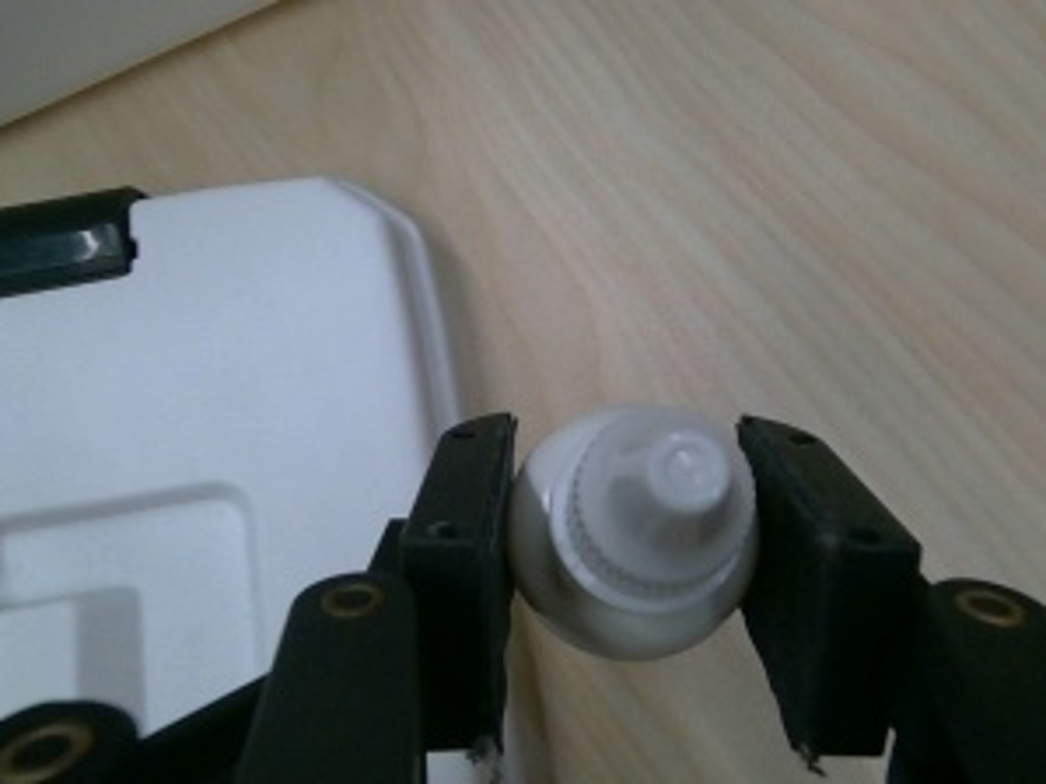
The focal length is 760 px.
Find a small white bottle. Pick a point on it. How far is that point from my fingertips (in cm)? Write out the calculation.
Where the fingertips would meet: at (608, 464), depth: about 11.2 cm
Small white bottle: at (634, 488), depth: about 7.5 cm
Forward = object depth - fingertip depth = 7.5 - 11.2 = -3.7 cm
Right of the fingertips: about 0.0 cm
Down from the fingertips: about 0.0 cm
Total distance = sqrt(forward^2 + right^2 + down^2) = sqrt((-3.7)^2 + 0.0^2 + 0.0^2) = 3.7 cm
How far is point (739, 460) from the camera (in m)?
0.08
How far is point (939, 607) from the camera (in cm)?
6.8
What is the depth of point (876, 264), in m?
0.18
